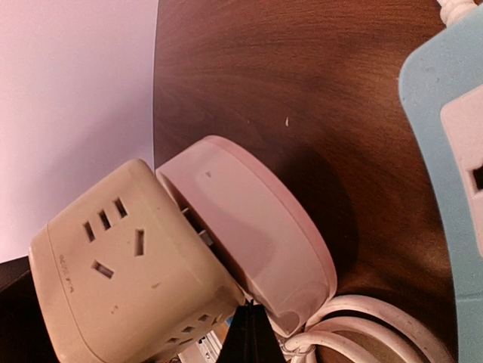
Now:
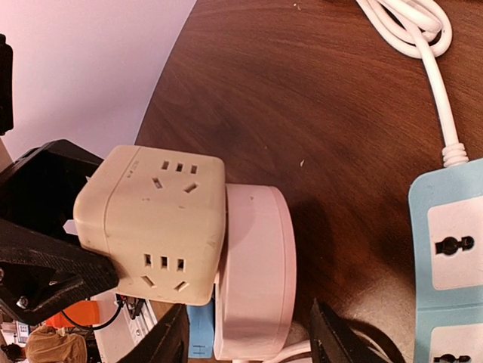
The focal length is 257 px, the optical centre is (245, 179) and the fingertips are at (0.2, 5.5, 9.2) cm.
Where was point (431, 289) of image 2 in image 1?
[475, 256]
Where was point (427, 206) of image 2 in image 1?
[437, 106]
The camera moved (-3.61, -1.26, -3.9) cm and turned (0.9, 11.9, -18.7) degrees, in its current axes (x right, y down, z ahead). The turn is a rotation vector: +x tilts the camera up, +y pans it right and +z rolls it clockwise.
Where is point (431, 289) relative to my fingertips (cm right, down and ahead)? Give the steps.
In image 1: (475, 256)
Lens distortion: too large to triangulate
Depth ~ 7.7 cm
Right of the camera ~ 7.4 cm
Down from the camera ~ 4.3 cm
From the fingertips = (right, down, depth) - fingertips = (7.4, 4.3, 7.7) - (0.2, 5.5, 9.2) = (7.2, -1.2, -1.5) cm
If I closed now, would that point be between the fingertips? no
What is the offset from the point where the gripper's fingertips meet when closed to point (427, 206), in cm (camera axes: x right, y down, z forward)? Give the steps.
In image 1: (437, 106)
Lens distortion: too large to triangulate
Depth ~ 8.5 cm
Right of the camera ~ 7.3 cm
Down from the camera ~ 1.1 cm
From the fingertips = (right, down, depth) - fingertips = (7.3, 1.1, 8.5) - (0.2, 5.5, 9.2) = (7.1, -4.4, -0.7) cm
If I closed now, would that point be between the fingertips? no
